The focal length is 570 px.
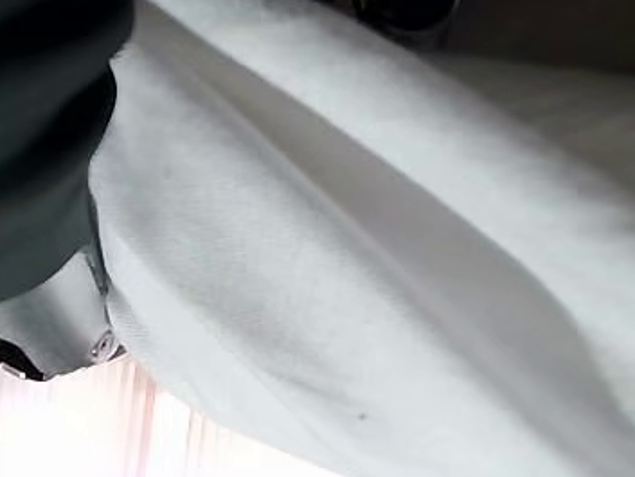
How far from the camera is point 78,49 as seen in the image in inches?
2.38

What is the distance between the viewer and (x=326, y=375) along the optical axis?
0.315ft

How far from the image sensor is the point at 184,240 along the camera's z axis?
87mm

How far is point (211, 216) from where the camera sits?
0.275 feet

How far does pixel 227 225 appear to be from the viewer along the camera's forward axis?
0.084 meters

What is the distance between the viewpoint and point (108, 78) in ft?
0.255

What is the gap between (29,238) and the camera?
8.1cm

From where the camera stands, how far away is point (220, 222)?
8.4 cm
